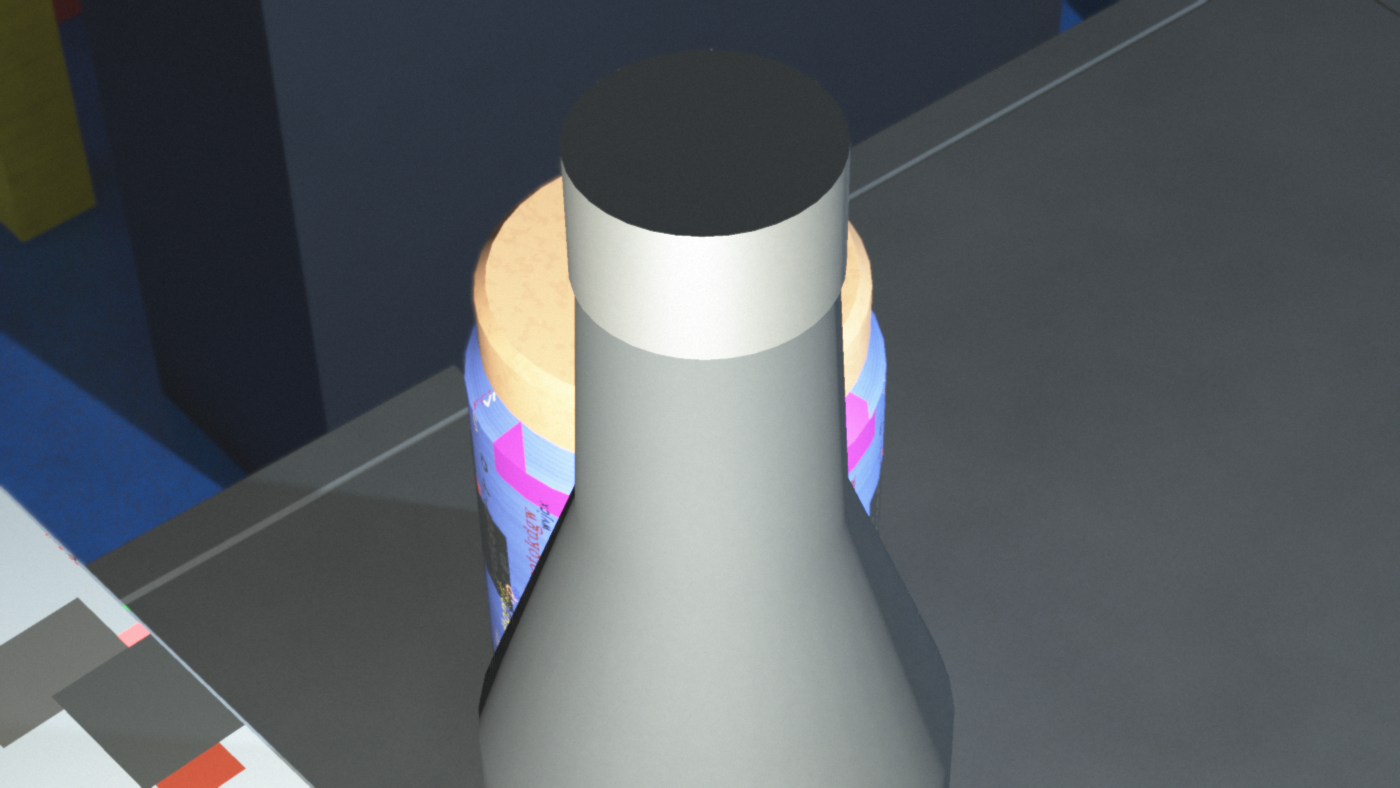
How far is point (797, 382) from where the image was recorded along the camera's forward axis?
307 mm

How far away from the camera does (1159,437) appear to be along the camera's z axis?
58.7 centimetres

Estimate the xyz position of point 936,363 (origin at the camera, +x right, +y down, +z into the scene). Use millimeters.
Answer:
(49, -6, 603)

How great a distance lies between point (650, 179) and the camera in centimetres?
29.3

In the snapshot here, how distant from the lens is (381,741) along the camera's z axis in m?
0.54

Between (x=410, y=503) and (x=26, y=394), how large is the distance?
207.7cm

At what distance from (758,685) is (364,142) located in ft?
6.04

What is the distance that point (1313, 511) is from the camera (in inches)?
22.50

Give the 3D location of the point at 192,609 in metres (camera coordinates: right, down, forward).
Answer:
(-0.098, 0.042, 0.558)

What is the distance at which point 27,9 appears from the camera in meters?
2.57

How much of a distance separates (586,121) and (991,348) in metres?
0.32

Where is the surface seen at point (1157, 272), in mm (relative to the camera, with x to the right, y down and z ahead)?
(99, -26, 622)

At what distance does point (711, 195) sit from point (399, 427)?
1.013 ft

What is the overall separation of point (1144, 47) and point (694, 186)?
403 millimetres

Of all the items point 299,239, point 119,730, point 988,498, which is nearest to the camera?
point 119,730

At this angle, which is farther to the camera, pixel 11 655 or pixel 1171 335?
pixel 1171 335

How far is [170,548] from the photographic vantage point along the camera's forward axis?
1.869ft

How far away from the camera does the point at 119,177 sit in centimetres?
239.0

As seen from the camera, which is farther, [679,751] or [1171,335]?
[1171,335]

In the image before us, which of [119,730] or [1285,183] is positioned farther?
[1285,183]

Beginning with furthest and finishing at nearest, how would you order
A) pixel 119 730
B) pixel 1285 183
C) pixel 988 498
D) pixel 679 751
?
pixel 1285 183 → pixel 988 498 → pixel 119 730 → pixel 679 751

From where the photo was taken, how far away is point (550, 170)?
2302mm

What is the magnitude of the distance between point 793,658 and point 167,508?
2.20m
